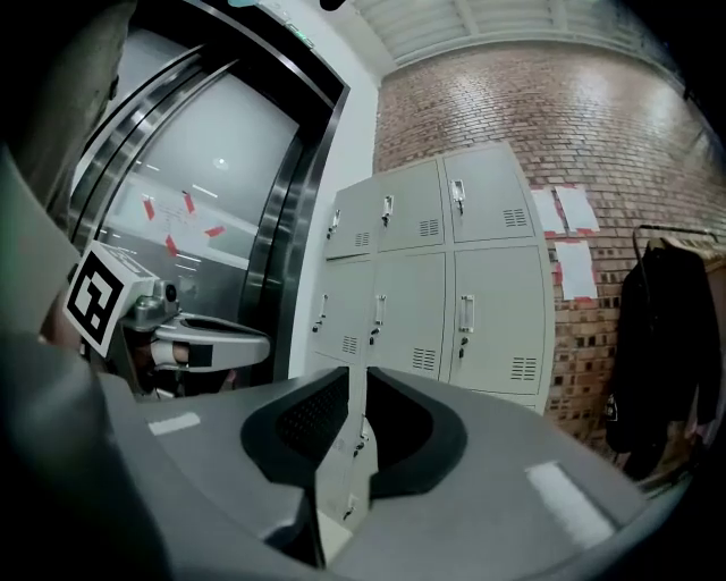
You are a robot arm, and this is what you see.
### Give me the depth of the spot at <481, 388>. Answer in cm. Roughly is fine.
37 centimetres

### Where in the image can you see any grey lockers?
<455, 284>

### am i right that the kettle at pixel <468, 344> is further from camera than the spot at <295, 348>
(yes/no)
Kettle not visible

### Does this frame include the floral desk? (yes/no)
No

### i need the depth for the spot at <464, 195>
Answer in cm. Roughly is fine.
52 centimetres

